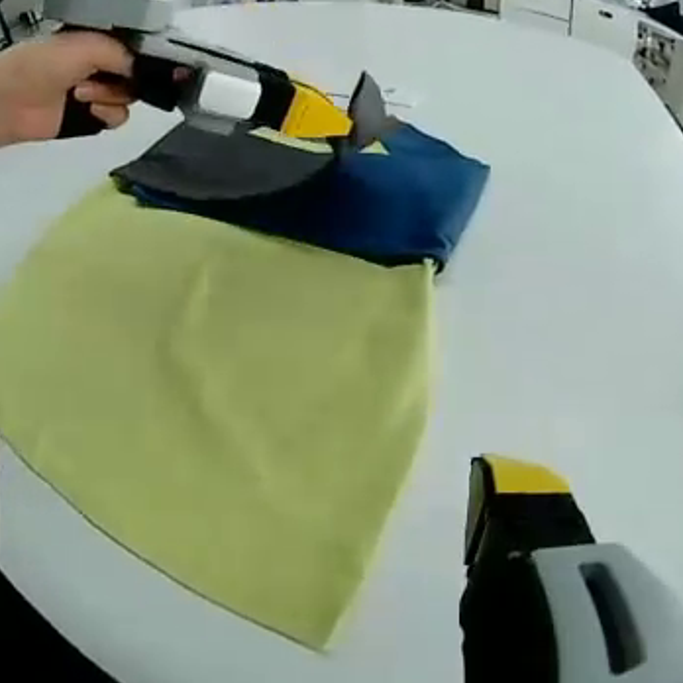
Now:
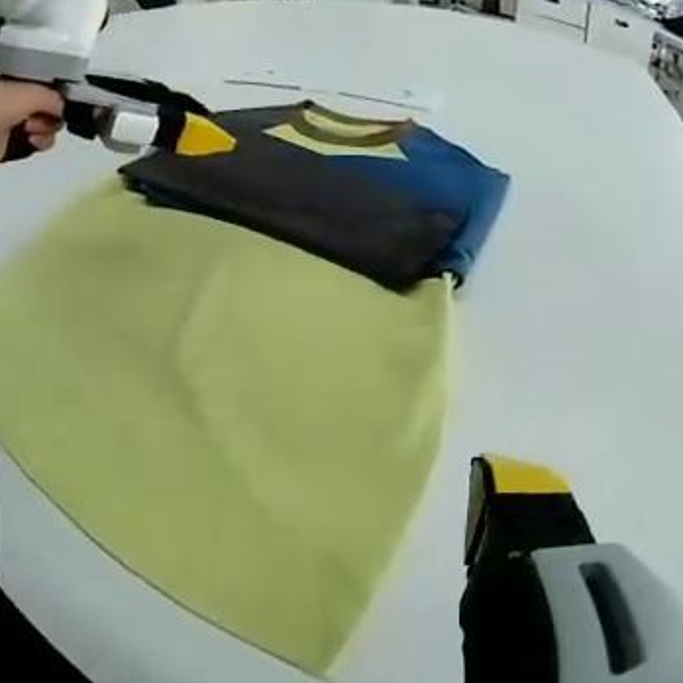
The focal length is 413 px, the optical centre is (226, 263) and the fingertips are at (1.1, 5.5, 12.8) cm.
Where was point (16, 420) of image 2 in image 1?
[20, 416]
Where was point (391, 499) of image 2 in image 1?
[380, 479]
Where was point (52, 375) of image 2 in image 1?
[53, 371]
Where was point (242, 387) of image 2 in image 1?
[235, 377]
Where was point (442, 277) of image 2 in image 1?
[423, 263]
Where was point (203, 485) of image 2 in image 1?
[202, 472]
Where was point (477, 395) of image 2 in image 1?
[460, 382]
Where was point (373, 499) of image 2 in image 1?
[363, 480]
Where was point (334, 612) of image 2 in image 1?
[331, 591]
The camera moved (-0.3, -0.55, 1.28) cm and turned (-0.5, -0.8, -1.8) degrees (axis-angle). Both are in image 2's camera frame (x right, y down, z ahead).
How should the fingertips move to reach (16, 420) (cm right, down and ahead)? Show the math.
In image 1: (20, 416)
Lens distortion: too large to triangulate
Depth ≈ 23.2 cm
Right of the camera ≈ -13.8 cm
Down from the camera ≈ 10.3 cm
From the fingertips = (right, down, depth) - fingertips = (-13.8, 10.3, 23.2) - (1.1, 5.5, 12.8) = (-14.9, 4.8, 10.4) cm
Would the fingertips close on that exact spot? no
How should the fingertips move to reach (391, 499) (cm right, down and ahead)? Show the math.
In image 1: (380, 479)
Lens distortion: too large to triangulate
Depth ≈ 16.3 cm
Right of the camera ≈ 7.8 cm
Down from the camera ≈ 11.2 cm
From the fingertips = (right, down, depth) - fingertips = (7.8, 11.2, 16.3) - (1.1, 5.5, 12.8) = (6.7, 5.7, 3.5) cm
Would the fingertips close on that exact spot? no
